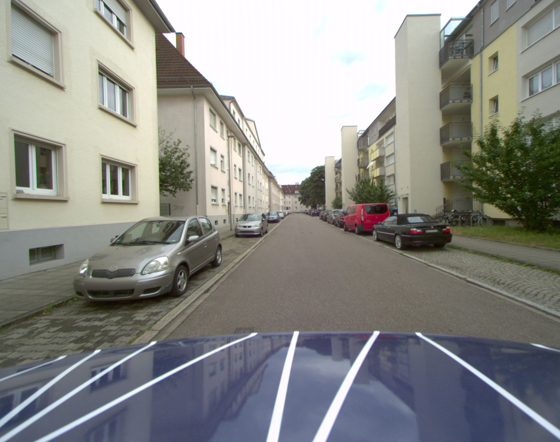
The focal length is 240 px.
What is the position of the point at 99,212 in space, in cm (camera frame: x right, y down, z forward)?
(-579, -29, 813)

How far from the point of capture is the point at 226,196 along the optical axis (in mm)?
22674

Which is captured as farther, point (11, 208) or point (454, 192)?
point (454, 192)

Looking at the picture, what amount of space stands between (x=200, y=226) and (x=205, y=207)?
1217cm

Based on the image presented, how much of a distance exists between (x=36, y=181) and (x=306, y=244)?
29.9 ft

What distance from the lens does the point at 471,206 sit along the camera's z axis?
18.3 m

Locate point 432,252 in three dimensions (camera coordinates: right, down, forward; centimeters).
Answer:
(568, 119, 848)

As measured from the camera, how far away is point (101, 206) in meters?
8.16

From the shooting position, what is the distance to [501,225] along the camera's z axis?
12.4 m

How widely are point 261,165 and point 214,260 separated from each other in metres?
37.6

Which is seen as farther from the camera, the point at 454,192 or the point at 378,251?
the point at 454,192

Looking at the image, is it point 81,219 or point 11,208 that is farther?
point 81,219

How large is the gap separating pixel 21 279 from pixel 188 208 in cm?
1218

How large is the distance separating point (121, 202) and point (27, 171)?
320cm

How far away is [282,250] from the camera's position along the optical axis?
10013 millimetres

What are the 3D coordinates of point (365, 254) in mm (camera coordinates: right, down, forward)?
(3177, 1244, 8578)

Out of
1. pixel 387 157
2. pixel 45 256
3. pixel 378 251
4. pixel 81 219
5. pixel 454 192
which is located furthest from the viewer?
pixel 387 157

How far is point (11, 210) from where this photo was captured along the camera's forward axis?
5757mm

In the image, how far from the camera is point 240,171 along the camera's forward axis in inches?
1169

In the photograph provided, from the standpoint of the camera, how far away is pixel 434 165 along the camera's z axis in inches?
685

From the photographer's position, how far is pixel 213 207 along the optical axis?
19222 millimetres

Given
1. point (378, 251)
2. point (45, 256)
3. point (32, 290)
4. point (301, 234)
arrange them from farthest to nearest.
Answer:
1. point (301, 234)
2. point (378, 251)
3. point (45, 256)
4. point (32, 290)

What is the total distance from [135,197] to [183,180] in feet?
17.9
